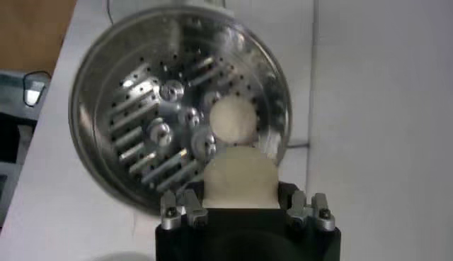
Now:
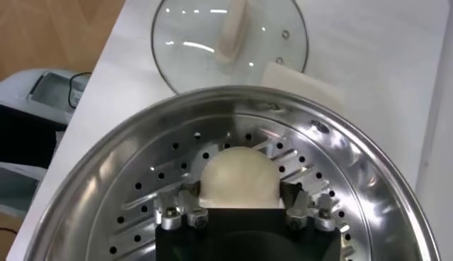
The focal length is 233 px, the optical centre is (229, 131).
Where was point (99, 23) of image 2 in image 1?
[41, 28]
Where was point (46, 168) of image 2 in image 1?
[13, 163]
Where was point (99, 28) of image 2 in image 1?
[41, 32]
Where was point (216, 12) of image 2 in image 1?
out of view
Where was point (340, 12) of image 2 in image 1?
out of view
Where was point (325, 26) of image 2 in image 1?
out of view
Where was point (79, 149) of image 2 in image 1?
[62, 98]
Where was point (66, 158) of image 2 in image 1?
[52, 106]
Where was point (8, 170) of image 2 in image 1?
out of view
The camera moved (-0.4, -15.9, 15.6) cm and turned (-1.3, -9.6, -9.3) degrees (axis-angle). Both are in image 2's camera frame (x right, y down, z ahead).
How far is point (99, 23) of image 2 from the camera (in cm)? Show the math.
In image 1: (41, 28)
Lens distortion: small
Without the rotation = (41, 28) rotated by (1.3, 9.6, 9.3) degrees = (113, 9)
Parallax in x = 113 - 99 = 14 px
Pixels from centre = 113 - 229 = -116 px
Depth = (focal length * move right - pixels from centre * move ahead) / parallax = (233 * (-0.4) - (-116) * 15.6) / 14 = (-93.2 - (-1809.6)) / 14 = 1716.4 / 14 = 122.6 cm
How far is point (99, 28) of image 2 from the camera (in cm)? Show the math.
In image 1: (41, 32)
Lens distortion: small
Without the rotation = (41, 32) rotated by (1.3, 9.6, 9.3) degrees = (113, 13)
Parallax in y = 13 - 28 = -15 px
Pixels from centre = 13 - 131 = -118 px
Depth = (focal length * move down - pixels from centre * move ahead) / parallax = (233 * (-15.9) - (-118) * 15.6) / (-15) = (-3704.7 - (-1840.8)) / (-15) = -1863.9 / (-15) = 124.3 cm
